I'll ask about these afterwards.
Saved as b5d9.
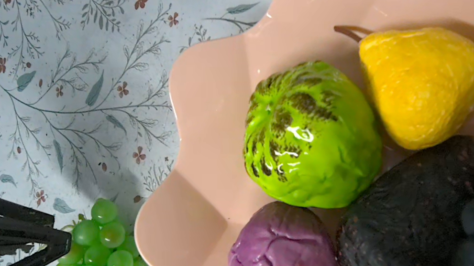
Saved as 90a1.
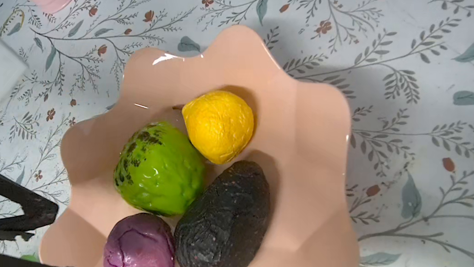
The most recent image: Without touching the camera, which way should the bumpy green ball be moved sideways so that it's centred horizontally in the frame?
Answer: right
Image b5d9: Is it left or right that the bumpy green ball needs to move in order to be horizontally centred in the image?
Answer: left
